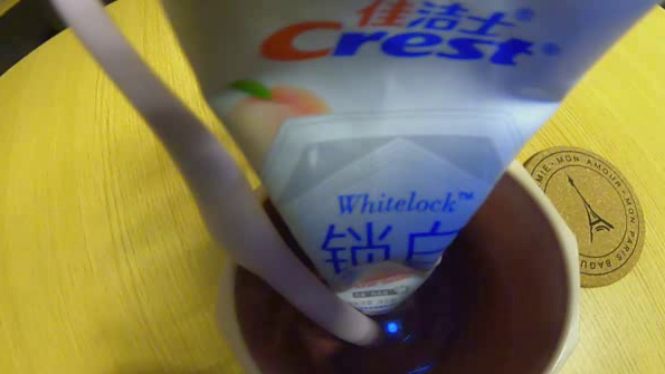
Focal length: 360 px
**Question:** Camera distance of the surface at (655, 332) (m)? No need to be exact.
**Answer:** 0.13

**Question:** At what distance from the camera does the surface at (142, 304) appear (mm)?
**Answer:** 159

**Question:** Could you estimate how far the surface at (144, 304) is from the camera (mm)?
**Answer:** 158

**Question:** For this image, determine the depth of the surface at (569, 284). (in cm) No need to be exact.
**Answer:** 6

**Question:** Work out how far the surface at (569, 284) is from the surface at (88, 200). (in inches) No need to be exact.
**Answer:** 10

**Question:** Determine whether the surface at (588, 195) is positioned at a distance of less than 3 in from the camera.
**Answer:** no

